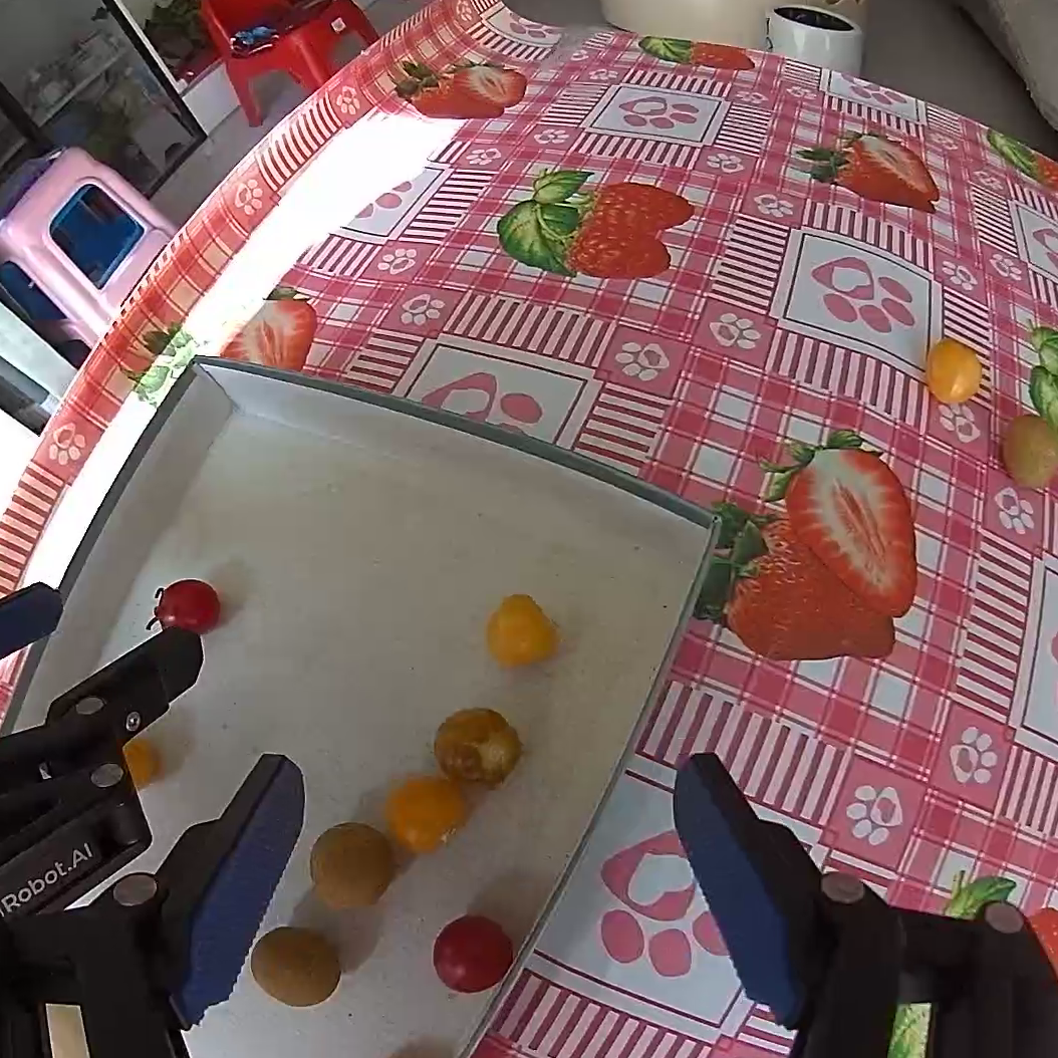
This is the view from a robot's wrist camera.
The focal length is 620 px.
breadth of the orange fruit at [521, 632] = 1.9 centimeters
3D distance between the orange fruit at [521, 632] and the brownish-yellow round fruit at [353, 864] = 8.0 centimeters
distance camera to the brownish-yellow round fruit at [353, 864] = 15.7 centimeters
